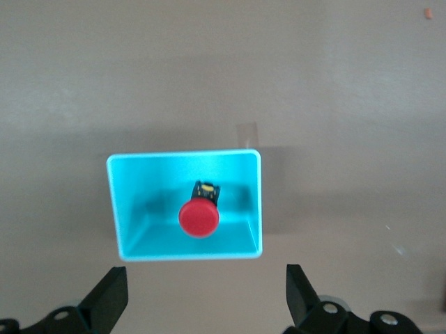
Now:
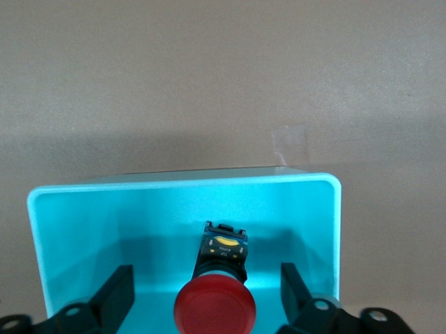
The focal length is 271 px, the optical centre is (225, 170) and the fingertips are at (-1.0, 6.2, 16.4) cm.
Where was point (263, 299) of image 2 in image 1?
[228, 227]
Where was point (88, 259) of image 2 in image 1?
[130, 200]
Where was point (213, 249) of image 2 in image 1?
[200, 192]
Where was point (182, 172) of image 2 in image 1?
[183, 150]
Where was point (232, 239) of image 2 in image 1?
[210, 186]
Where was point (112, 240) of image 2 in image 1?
[141, 191]
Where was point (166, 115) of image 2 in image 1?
[173, 116]
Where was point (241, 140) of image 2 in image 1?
[218, 131]
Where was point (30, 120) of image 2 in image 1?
[91, 117]
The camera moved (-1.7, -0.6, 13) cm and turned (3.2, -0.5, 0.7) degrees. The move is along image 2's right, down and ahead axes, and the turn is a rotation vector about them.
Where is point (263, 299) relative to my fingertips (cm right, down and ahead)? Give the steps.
In image 1: (228, 227)
Lens distortion: small
Corrected for the turn = (228, 227) rotated by (-3.2, 0.5, -0.7) degrees = (231, 243)
Shift in y = 243 − 299 = -56 px
Pixels from centre = 243 − 170 = 73 px
Depth = (focal length × move down − pixels from centre × move ahead) ÷ shift = (271 × (-0.6) − 73 × 13) ÷ (-56) = (-162.6 − 949) ÷ (-56) = -1111.6 ÷ (-56) = 19.8 cm
Right of the camera ≈ 2.8 cm
Down from the camera ≈ 9.6 cm
Offset = (right, down, depth) − fingertips = (2.8, 9.6, 19.8) − (-1.0, 6.2, 16.4) = (3.8, 3.4, 3.4) cm
Between the fingers? no
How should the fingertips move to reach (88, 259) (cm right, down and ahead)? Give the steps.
In image 1: (130, 200)
Lens distortion: small
Corrected for the turn = (130, 200) rotated by (-3.2, 0.5, -0.7) degrees = (132, 216)
Shift in x = 132 − 88 = 44 px
Pixels from centre = 132 − 225 = -93 px
Depth = (focal length × move right − pixels from centre × move ahead) ÷ shift = (271 × (-1.7) − (-93) × 13) ÷ 44 = (-460.7 − (-1209)) ÷ 44 = 748.3 ÷ 44 = 17.0 cm
Right of the camera = (x − centre x) × depth ÷ focal length = (88 − 225) × 17.0 ÷ 271 = -8.6 cm
Down from the camera = (y − centre y) × depth ÷ focal length = (259 − 170) × 17.0 ÷ 271 = 5.6 cm
Offset = (right, down, depth) − fingertips = (-8.6, 5.6, 17.0) − (-1.0, 6.2, 16.4) = (-7.6, -0.6, 0.6) cm
Between the fingers? no
